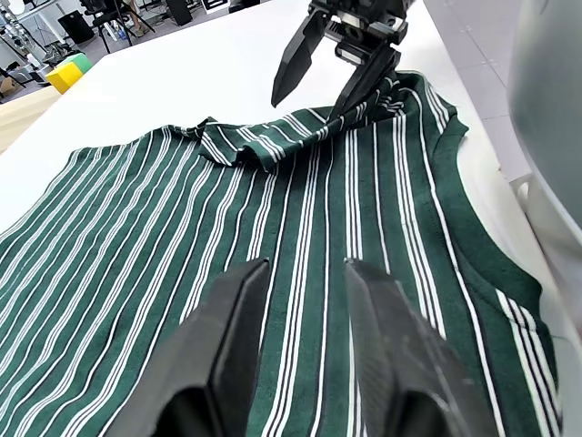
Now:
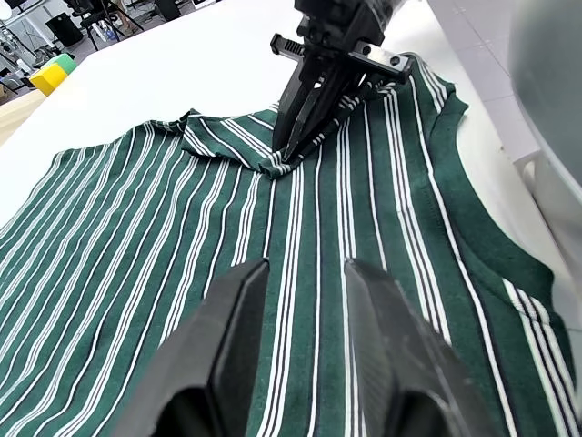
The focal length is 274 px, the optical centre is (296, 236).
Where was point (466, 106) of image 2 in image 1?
[467, 128]
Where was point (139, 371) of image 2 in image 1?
[152, 363]
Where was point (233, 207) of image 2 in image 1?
[247, 211]
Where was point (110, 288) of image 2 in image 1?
[127, 282]
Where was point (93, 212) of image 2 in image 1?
[110, 209]
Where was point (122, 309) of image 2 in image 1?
[139, 302]
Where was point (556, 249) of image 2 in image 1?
[545, 264]
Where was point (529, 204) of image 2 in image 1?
[522, 222]
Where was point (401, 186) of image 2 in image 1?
[405, 200]
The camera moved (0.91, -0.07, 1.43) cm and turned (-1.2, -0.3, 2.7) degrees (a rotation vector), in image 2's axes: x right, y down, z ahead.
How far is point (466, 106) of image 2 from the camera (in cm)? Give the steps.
Same point in image 1: (467, 128)
Lens distortion: small
Without the rotation = (467, 128) rotated by (1.2, 0.3, -2.7) degrees = (465, 113)
Disparity in y = 113 - 106 = 7 px, too small to triangulate
Depth by eye ≈ 19.7 cm
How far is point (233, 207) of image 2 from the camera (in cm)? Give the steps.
Same point in image 1: (247, 211)
Lens distortion: small
Without the rotation = (247, 211) rotated by (1.2, 0.3, -2.7) degrees = (247, 208)
Disparity in x = 247 - 233 = 14 px
Pixels from centre = 247 - 296 = -49 px
Depth = (focal length * move right - pixels from centre * move ahead) / disparity = (274 * 0.91 - (-49) * 1.43) / 14 = (249.34 - (-70.07)) / 14 = 319.41 / 14 = 22.8 cm
